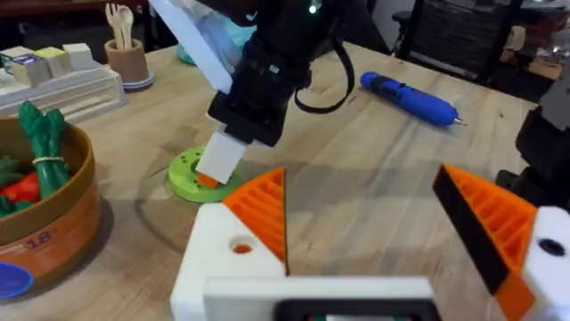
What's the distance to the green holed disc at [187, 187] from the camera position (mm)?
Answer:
approximately 372 mm
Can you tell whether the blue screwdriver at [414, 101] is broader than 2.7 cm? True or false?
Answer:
true
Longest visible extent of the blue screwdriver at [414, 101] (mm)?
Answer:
approximately 216 mm
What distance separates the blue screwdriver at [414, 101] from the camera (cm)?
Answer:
approximately 61.0 cm
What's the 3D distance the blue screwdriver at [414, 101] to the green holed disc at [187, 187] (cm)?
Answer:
approximately 45.3 cm
